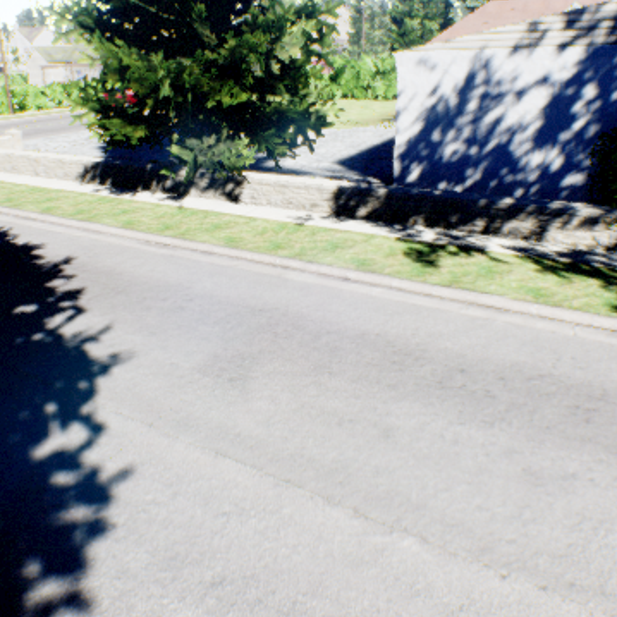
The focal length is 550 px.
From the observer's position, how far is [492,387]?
6.40 m

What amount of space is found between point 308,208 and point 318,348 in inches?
230

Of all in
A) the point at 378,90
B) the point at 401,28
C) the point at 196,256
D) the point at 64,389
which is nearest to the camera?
the point at 64,389

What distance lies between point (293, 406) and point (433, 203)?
6417 mm

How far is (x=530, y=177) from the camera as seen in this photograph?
1332 centimetres

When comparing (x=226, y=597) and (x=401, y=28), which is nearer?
(x=226, y=597)

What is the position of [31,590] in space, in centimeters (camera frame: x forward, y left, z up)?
(407, 195, -193)

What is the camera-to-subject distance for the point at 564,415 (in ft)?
19.7

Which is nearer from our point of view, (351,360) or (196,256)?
(351,360)

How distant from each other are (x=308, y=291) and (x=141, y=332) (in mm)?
2645

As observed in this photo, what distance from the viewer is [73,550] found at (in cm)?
436

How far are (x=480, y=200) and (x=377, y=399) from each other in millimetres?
5883

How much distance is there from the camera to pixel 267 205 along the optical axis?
12707mm

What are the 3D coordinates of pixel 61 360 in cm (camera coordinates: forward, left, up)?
(674, 306, -61)

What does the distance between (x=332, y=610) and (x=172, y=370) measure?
131 inches

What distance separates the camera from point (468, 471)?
524 cm

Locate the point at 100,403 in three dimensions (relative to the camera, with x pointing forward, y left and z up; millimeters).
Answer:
(5977, 2247, -984)

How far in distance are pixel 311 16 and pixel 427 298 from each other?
8717mm

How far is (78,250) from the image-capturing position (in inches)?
407

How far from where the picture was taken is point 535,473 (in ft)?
17.2

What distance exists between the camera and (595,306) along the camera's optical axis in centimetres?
799

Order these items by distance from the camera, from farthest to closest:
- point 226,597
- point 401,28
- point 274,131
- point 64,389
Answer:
point 401,28 → point 274,131 → point 64,389 → point 226,597

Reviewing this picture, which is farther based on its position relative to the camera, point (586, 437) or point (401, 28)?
point (401, 28)
